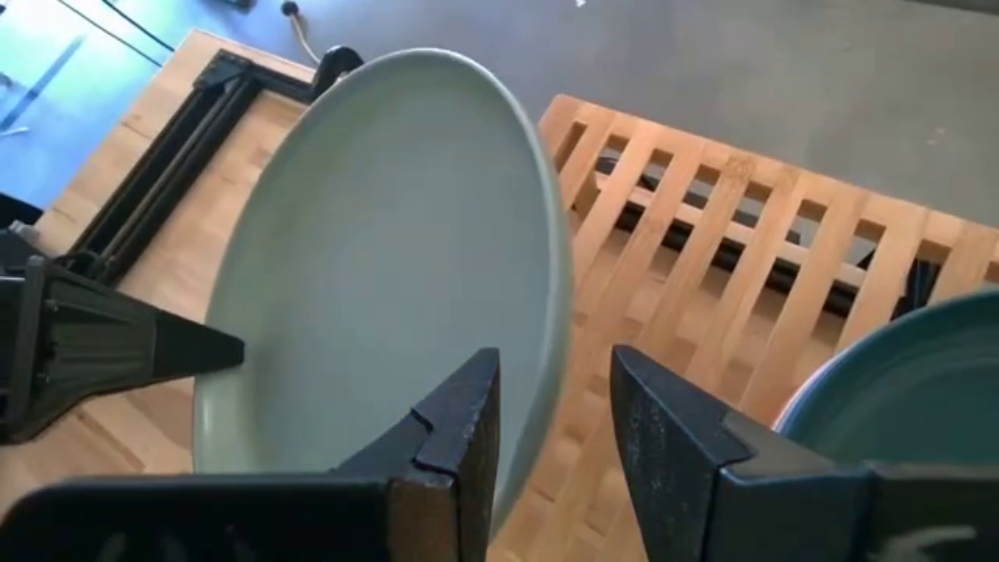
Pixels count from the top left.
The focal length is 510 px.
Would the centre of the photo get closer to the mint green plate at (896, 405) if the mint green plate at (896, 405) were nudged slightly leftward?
Yes.
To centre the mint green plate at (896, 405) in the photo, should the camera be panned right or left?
Right.
